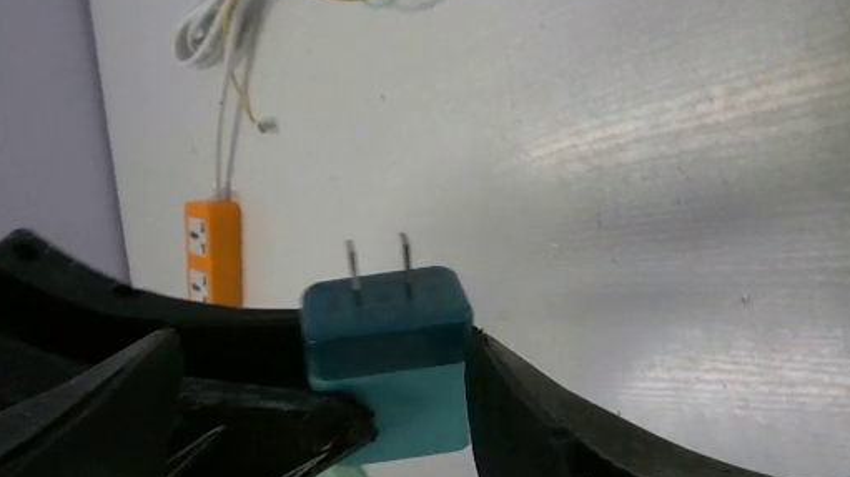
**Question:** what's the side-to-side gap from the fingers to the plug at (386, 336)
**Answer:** Right by 1.5 centimetres.

